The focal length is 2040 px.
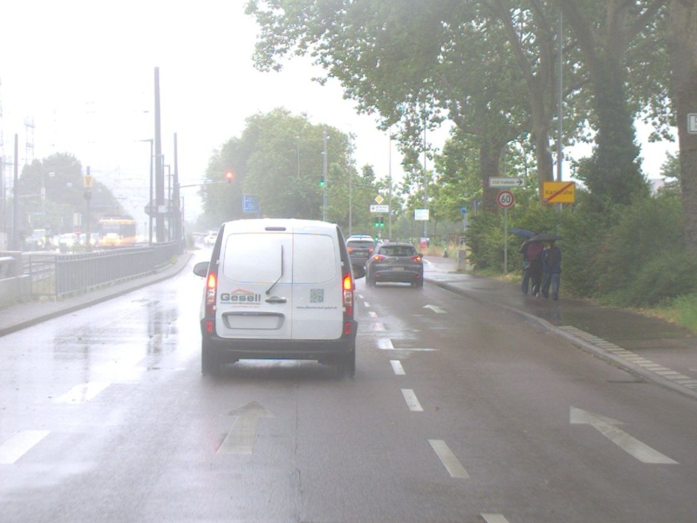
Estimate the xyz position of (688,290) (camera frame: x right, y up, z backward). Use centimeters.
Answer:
(664, -56, -4014)

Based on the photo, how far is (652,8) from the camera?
173 feet

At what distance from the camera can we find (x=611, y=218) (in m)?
50.2

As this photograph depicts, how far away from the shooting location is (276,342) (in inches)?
857

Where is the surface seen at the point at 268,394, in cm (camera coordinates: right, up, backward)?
(-86, -140, -2175)

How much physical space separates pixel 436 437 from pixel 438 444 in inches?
26.9

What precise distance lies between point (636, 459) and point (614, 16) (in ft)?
140

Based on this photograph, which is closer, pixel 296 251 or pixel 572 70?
pixel 296 251

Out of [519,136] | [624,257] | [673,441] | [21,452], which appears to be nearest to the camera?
[21,452]

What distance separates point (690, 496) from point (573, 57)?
49.0 m

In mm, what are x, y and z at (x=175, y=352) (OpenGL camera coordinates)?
(-1846, -969, -21743)

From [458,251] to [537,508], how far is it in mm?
58973

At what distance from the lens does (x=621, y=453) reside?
15.2 metres

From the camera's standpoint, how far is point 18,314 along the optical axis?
34.6m

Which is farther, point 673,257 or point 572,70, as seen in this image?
point 572,70

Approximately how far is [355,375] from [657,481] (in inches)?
351

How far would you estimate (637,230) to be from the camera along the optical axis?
43675mm

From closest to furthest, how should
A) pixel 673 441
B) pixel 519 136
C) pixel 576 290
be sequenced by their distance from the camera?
pixel 673 441 < pixel 576 290 < pixel 519 136

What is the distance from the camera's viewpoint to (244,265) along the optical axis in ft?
71.7

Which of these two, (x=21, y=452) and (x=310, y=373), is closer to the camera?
(x=21, y=452)

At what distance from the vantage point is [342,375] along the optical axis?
22.4m

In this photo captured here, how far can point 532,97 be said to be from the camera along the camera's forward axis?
6608cm

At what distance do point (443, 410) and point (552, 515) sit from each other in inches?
276
